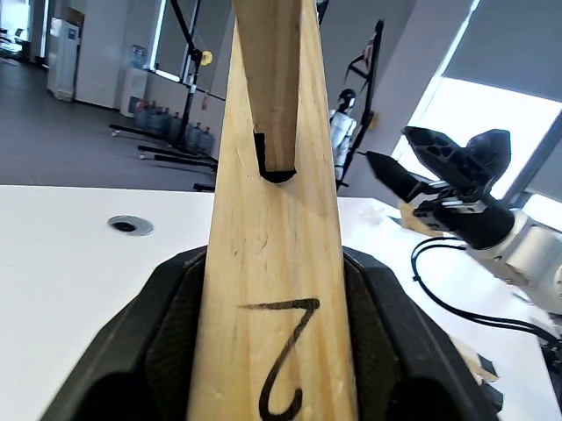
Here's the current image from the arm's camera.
Measured from the camera, the leg at (279, 228) is 3.1 inches away.
The picture puts pixel (313, 317) at a depth of 2.7 inches.
Comparing how far pixel (230, 241) and pixel (427, 206) are from the camera, the nearer is pixel (230, 241).
Straight-line distance, the leg at (279, 228) to pixel (427, 206): 10.5 inches.
Along the camera's viewing axis, pixel (330, 228) is 3.2 inches out.
In camera coordinates, pixel (305, 298) has a depth of 2.8 inches.
The estimated depth of pixel (270, 111) from the camera is 2.8 inches.
